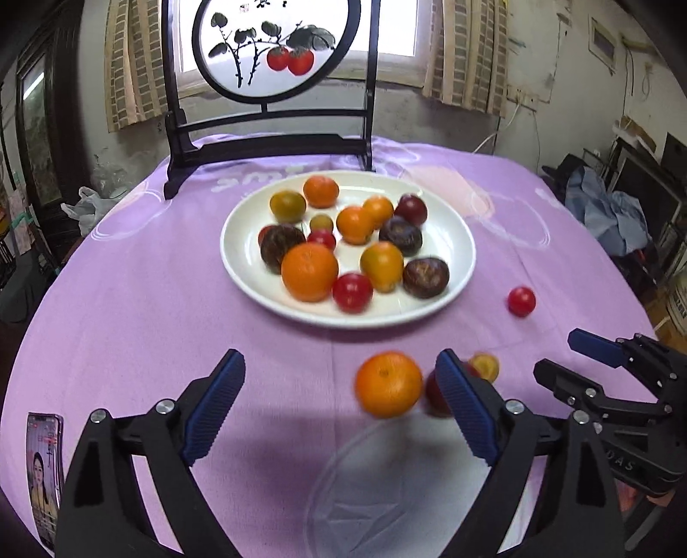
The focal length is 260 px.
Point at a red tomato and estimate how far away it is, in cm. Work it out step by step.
Position in the image: (351, 291)
Endpoints: (332, 292), (372, 292)
Size in pixels = 372 - 332 = 40 px
Real size: about 3.0 cm
Distance from the camera = focal length * real size / size in pixels = 260 * 3.0 / 40 = 19.5 cm
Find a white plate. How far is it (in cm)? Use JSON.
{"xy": [447, 237], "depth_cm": 27.4}
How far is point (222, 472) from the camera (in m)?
0.12
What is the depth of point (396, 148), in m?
0.48
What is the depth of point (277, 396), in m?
0.17
